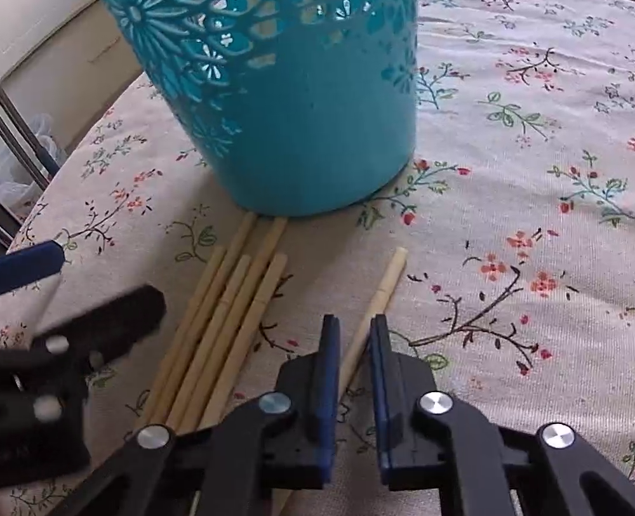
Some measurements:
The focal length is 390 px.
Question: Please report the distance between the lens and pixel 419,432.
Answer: 8 centimetres

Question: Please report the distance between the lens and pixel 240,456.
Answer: 7 centimetres

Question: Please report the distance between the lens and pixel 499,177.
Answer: 15 centimetres

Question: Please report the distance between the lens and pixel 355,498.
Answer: 10 centimetres

